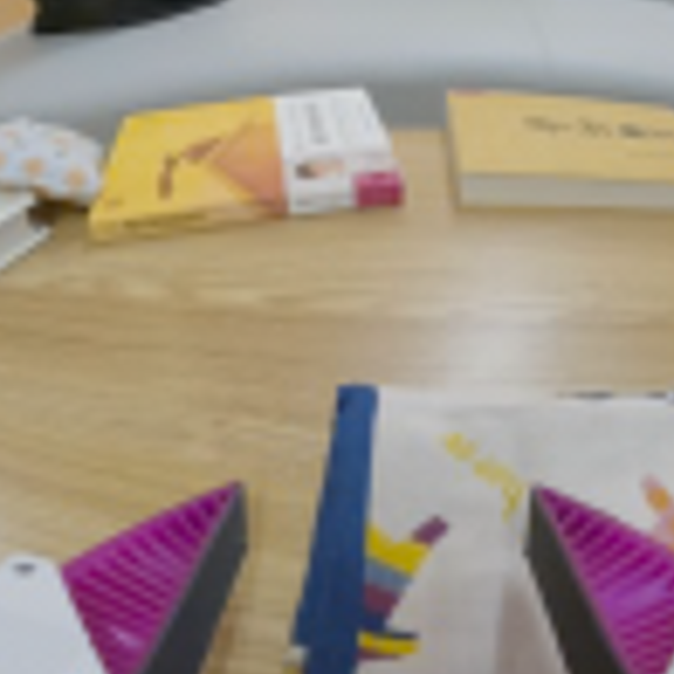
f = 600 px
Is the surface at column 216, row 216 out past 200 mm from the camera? yes
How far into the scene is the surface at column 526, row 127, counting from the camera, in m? 0.398 m
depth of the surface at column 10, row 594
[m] 0.092 m
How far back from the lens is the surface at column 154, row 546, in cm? 12.4 cm
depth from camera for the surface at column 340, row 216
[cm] 37.0 cm
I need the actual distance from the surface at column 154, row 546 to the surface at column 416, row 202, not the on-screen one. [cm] 29.9 cm
